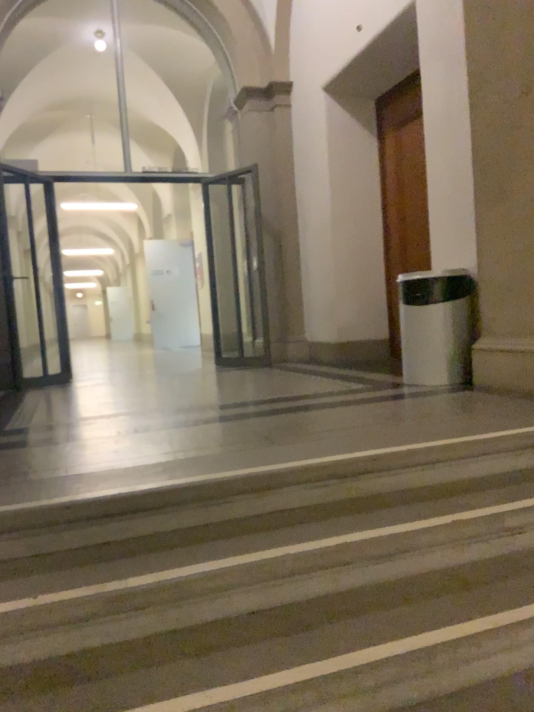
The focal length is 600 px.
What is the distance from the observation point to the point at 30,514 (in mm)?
1747

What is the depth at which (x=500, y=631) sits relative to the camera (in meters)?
1.52

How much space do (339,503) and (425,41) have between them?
3.51m

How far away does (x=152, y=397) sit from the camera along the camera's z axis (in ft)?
12.6

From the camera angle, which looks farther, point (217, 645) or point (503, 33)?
point (503, 33)

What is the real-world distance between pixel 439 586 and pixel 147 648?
0.83 metres

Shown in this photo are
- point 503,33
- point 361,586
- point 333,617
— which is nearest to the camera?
point 333,617

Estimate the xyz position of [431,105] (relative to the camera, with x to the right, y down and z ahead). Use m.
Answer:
(1.14, -1.67, 4.10)

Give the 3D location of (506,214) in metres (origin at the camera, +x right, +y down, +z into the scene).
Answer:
(1.23, -0.69, 3.06)

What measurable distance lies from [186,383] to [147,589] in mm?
2828

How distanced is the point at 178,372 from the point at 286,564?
3365 millimetres

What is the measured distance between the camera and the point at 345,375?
4273 millimetres

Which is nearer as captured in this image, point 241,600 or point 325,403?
point 241,600

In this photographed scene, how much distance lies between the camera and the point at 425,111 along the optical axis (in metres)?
4.14

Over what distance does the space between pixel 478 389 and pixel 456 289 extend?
71 cm

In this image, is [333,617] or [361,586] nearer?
[333,617]

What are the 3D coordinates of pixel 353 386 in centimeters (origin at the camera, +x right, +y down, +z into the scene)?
(55, 24, 373)

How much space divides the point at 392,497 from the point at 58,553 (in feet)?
3.60

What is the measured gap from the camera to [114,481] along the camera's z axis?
193 cm

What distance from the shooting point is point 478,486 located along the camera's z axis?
215 cm

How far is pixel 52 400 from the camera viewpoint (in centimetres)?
399

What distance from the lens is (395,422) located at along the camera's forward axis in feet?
8.46

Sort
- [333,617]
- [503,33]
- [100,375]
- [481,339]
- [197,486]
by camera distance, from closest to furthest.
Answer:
[333,617], [197,486], [503,33], [481,339], [100,375]
